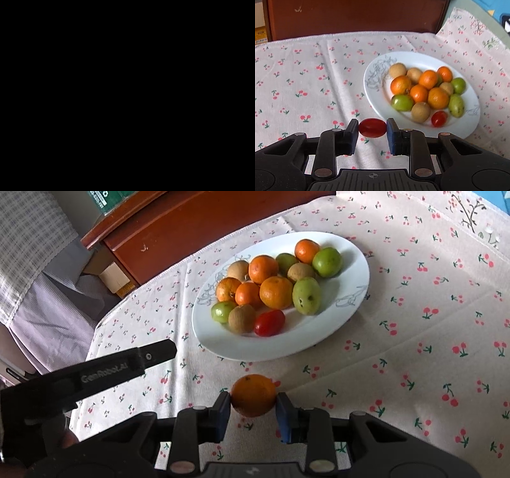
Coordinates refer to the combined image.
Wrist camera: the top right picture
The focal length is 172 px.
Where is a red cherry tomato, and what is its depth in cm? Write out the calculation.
Pixel: (372, 127)
Edge pixels: (372, 118), (372, 138)
Span in the image = 138 - 118 = 20 px
Real span ≈ 1.7 cm
Depth = focal length · real span / span in the image = 172 · 1.7 / 20 = 14.6 cm
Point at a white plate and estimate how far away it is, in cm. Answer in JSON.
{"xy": [468, 125], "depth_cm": 22.6}
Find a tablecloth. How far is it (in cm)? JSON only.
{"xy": [270, 88], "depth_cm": 23.3}
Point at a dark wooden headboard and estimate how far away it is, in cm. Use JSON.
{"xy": [355, 0], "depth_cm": 32.9}
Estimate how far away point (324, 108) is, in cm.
22.6
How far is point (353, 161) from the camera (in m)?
0.178
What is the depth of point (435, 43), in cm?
42.9
